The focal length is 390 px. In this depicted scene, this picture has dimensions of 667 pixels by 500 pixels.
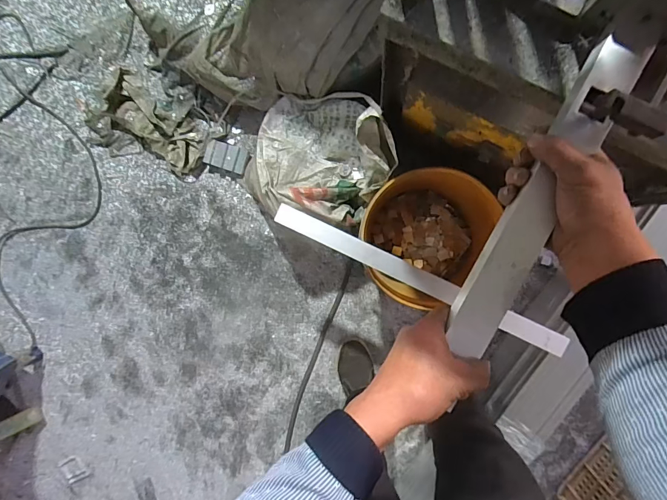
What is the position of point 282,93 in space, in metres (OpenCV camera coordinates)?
(-0.128, -0.390, 0.978)

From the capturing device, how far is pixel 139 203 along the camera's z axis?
3.939 ft

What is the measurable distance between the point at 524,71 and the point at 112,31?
48.13 inches

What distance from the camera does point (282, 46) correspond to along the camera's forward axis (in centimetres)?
92.2

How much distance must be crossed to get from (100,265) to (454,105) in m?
1.116

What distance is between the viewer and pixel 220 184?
1183 mm

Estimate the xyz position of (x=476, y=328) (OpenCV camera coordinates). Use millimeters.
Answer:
(137, 76, 376)

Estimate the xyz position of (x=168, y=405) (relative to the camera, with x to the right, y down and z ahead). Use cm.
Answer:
(-51.0, 48.0, 121.5)

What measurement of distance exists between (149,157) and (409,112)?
817 millimetres

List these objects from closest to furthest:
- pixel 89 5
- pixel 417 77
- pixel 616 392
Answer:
pixel 616 392 < pixel 417 77 < pixel 89 5

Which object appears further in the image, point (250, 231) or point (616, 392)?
point (250, 231)

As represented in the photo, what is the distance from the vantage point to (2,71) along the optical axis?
3.935ft

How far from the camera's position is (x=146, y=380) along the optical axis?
122.4 centimetres

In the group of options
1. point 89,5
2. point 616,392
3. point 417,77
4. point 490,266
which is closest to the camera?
point 616,392

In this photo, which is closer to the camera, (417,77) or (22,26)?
(417,77)

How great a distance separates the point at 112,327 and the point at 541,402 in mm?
1206

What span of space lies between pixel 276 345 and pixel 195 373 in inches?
10.52

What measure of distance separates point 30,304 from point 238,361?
0.673 meters

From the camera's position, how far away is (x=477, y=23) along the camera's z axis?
419 millimetres

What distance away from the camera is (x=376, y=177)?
2.989 feet

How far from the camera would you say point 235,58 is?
101.4 cm

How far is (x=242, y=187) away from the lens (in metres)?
1.171

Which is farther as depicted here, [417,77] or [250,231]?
[250,231]
